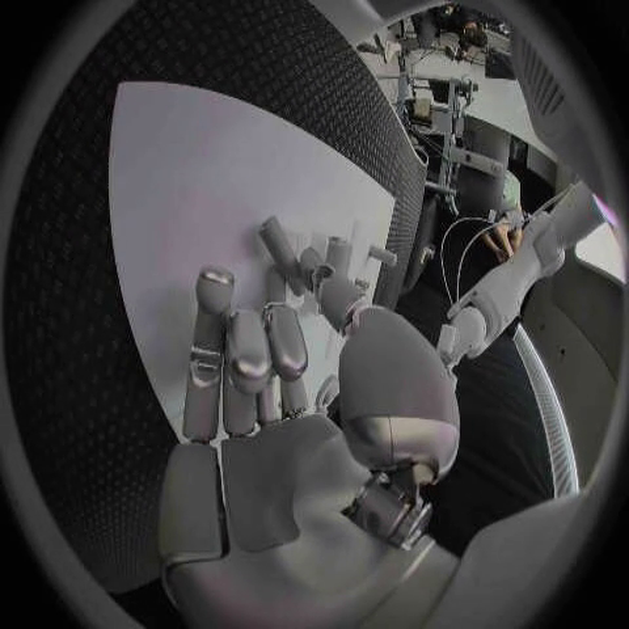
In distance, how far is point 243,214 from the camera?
10.2 centimetres

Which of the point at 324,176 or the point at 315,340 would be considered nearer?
the point at 324,176

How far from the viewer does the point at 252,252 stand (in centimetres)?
11.8

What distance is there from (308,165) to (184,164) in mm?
96

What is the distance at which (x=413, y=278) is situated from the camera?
3.957 feet

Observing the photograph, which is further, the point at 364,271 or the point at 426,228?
the point at 426,228

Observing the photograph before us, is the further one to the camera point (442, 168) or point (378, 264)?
point (442, 168)

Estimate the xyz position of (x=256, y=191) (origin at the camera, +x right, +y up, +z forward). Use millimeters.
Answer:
(-37, 64, 103)

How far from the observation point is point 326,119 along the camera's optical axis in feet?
0.398

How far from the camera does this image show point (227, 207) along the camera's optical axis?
93 mm

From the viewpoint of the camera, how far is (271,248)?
116 mm

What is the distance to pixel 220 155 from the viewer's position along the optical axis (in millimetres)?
77

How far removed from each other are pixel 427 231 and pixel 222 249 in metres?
1.438

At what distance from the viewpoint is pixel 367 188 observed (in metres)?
0.206

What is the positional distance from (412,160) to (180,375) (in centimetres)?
51.6

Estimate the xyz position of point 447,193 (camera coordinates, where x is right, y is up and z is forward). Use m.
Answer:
(0.826, 0.578, 0.789)

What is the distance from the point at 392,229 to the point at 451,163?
3.137 ft

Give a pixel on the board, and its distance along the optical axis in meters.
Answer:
(198, 172), 0.072 meters
